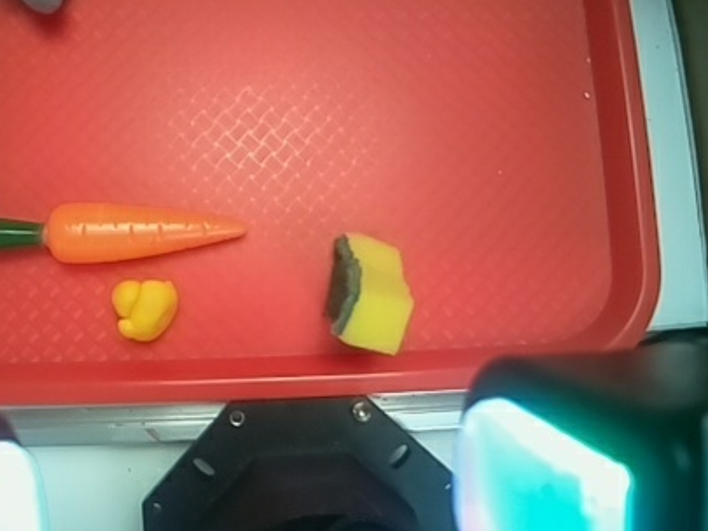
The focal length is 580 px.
<question>Assess if the spot at pixel (7, 184) is at a larger distance from the camera than the spot at pixel (612, 21).</question>
<answer>no</answer>
<question>What's the camera's distance to the spot at pixel (226, 254)?</question>
<answer>28.7 centimeters</answer>
<question>At what distance from the camera does the red tray near (249, 41) appear?</question>
<answer>29.4 centimeters</answer>
<question>Between the red tray near (249, 41) and the spot at pixel (257, 222), what's the distance?</question>
<answer>9.7 centimeters</answer>
<question>Report the depth value at the spot at pixel (341, 0).</question>
<answer>30.4 centimeters</answer>
